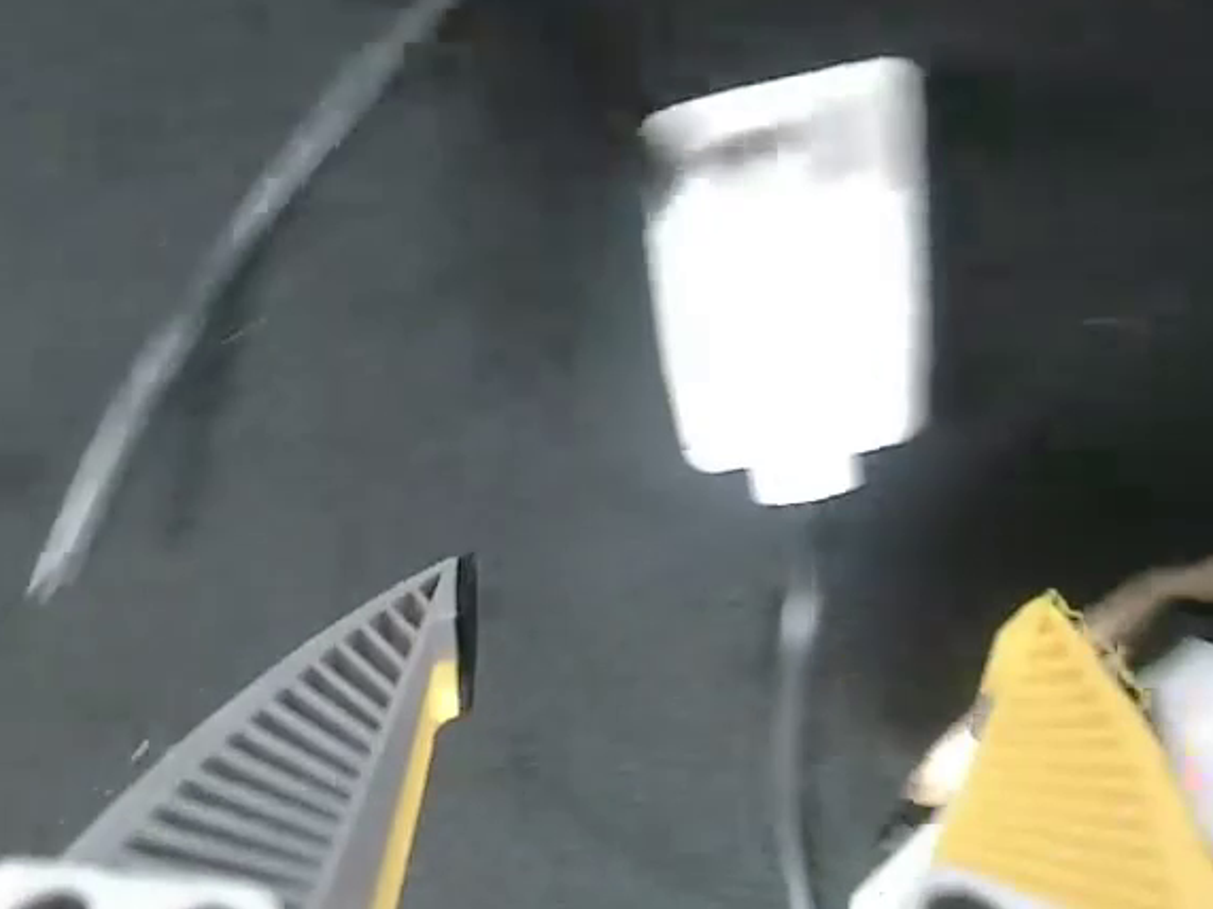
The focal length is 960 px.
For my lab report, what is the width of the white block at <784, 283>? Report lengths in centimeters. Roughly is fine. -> Close to 4 centimeters.
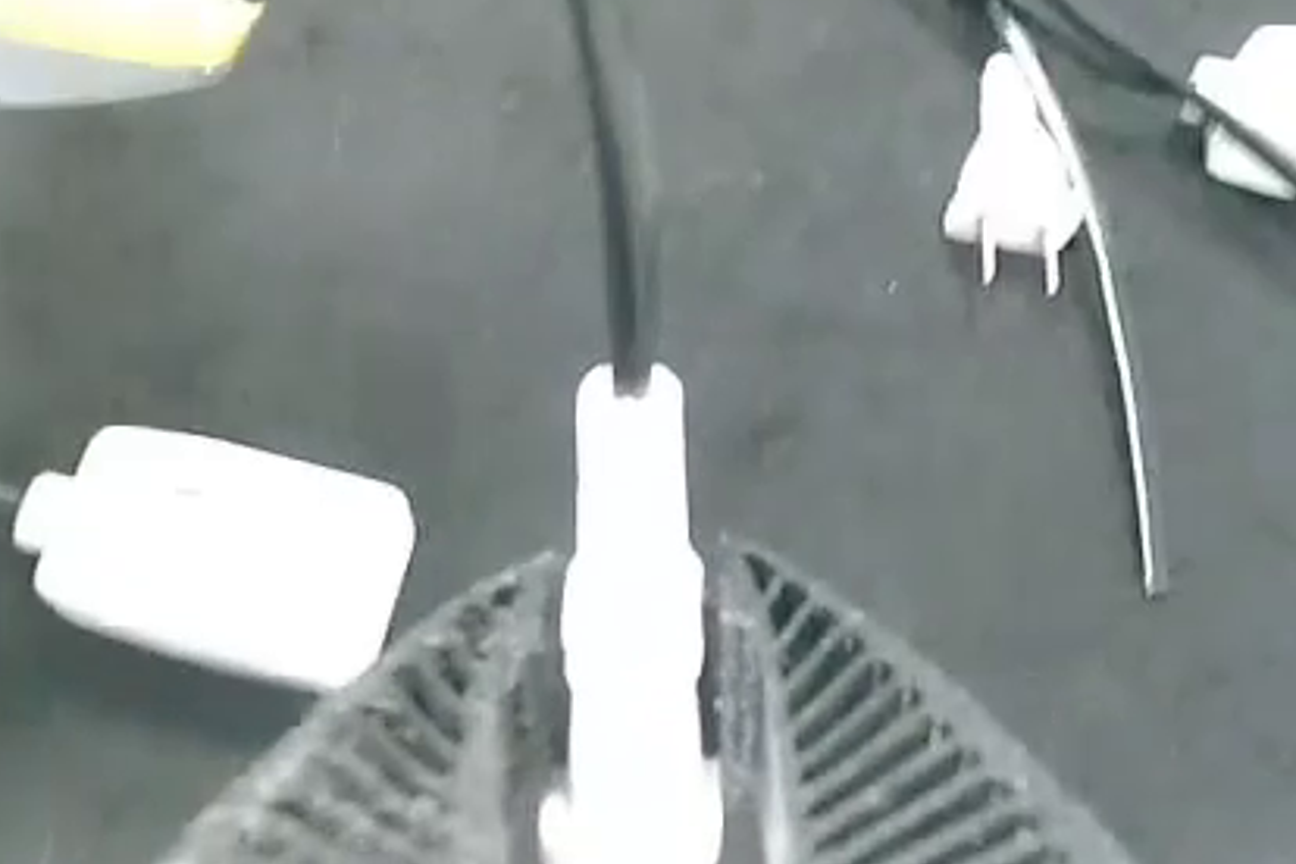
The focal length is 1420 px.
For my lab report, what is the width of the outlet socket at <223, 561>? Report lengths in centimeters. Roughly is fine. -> Close to 4 centimeters.
